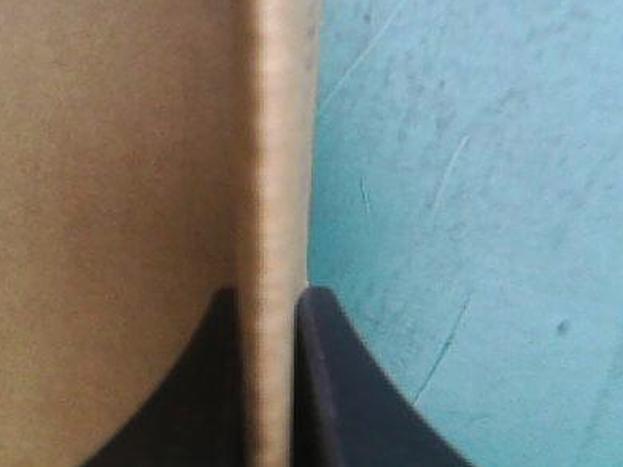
pixel column 236, row 396 camera range: 9.0 centimeters
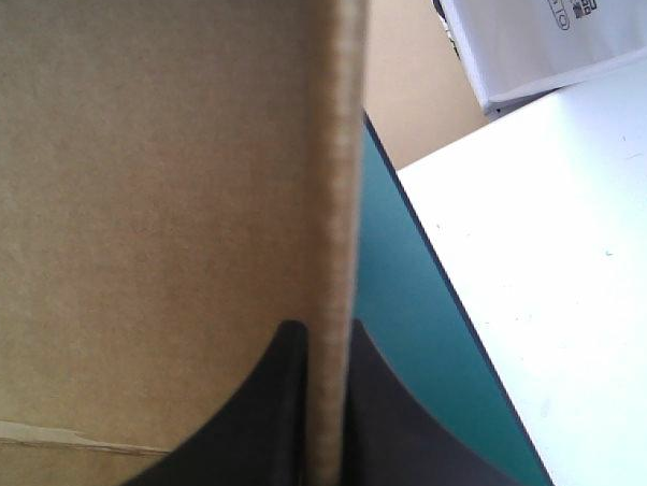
pixel column 95, row 100 camera range: 14.5 centimeters
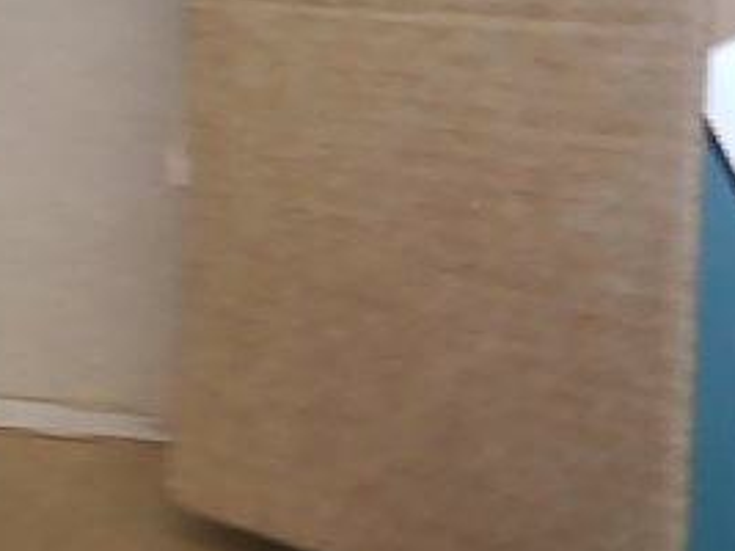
pixel column 92, row 9 camera range: 31.1 centimeters
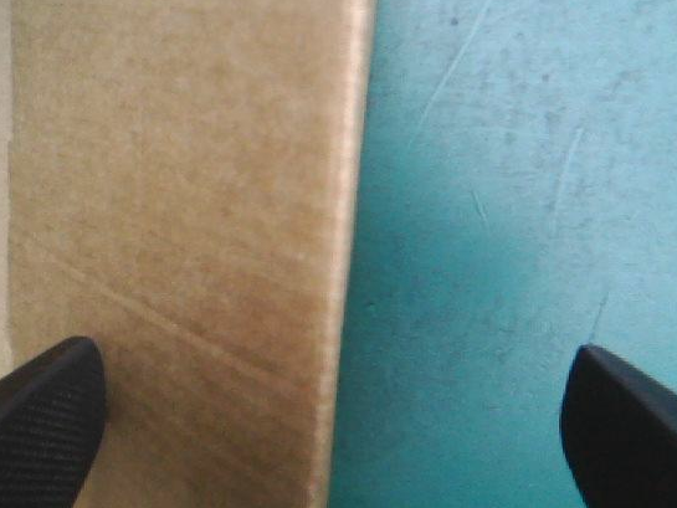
pixel column 399, row 169 camera range: 19.0 centimeters
